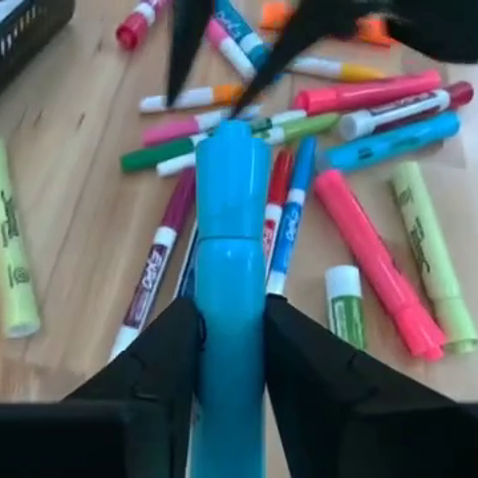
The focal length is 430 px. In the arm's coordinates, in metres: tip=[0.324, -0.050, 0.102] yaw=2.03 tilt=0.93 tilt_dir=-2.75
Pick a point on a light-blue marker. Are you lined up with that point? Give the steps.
Light-blue marker: at (231, 239)
Spot straight below the gripper: (231, 318)
Error right in the picture ≈ -0.004 m
Error up in the picture ≈ 0.008 m
Picture right, in the arm's axes = (cos(yaw), sin(yaw)) = (cos(2.03), sin(2.03)) = (-0.443, 0.896)
Picture up, in the arm's axes = (-sin(yaw), cos(yaw)) = (-0.896, -0.443)
Move = error right × picture right + error up × picture up = -0.004 × (-0.443, 0.896) + 0.008 × (-0.896, -0.443) = (-0.005, -0.007) m
New position = tip + move = (0.324, -0.050) + (-0.005, -0.007) = (0.319, -0.057) m
Distance to move = √((-0.005)² + (-0.007)²) = 0.009 m
Lined up (within 0.02 m)? 0.009 < 0.02, so yes
